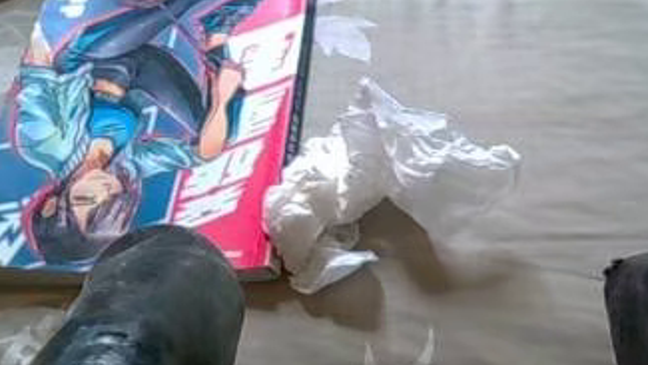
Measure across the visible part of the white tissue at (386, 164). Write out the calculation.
True size: about 9.4 cm
Endpoints: (265, 220), (459, 132)
Size in the image = sqrt((459 - 265)^2 + (220 - 132)^2) = 213 px
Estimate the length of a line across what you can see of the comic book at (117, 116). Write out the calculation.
True size: about 15.1 cm
Endpoints: (1, 115), (298, 120)
Size in the image = sqrt((298 - 1)^2 + (120 - 115)^2) = 297 px
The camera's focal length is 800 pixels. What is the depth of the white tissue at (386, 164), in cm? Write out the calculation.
Depth = focal length * true size / size in the image = 800 * 9.4 / 213 = 35.3 cm
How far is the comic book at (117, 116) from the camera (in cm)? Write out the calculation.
Depth = focal length * true size / size in the image = 800 * 15.1 / 297 = 40.7 cm
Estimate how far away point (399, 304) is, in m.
0.355
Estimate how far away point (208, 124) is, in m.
0.395
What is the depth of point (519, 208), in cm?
37.4
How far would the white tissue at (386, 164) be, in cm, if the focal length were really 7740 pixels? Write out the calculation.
Depth = focal length * true size / size in the image = 7740 * 9.4 / 213 = 341.6 cm
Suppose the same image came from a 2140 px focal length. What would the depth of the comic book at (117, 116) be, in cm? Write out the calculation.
Depth = focal length * true size / size in the image = 2140 * 15.1 / 297 = 108.8 cm
